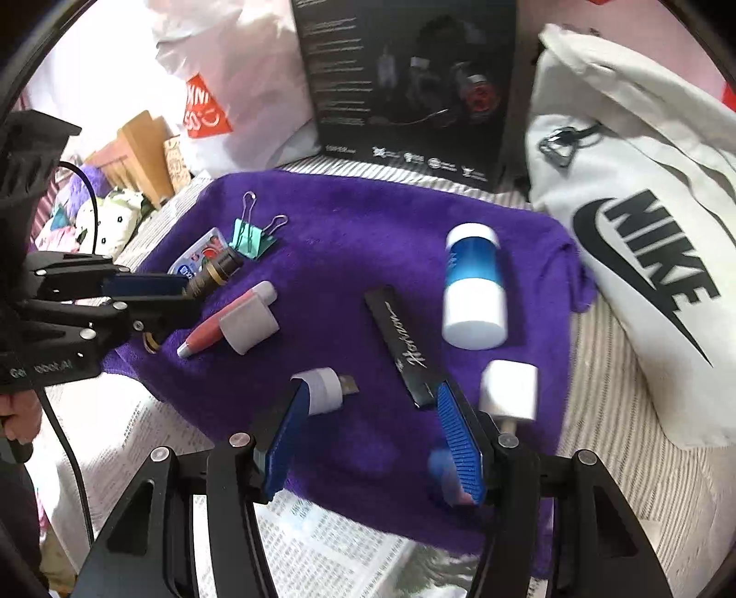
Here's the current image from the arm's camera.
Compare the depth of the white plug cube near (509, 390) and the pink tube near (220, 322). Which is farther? The pink tube, it's more distant.
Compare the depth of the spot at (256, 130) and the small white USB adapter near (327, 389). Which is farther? The spot at (256, 130), it's more distant.
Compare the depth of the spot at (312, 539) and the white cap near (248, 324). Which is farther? The white cap near (248, 324), it's more distant.
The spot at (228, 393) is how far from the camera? Depth: 16 cm.
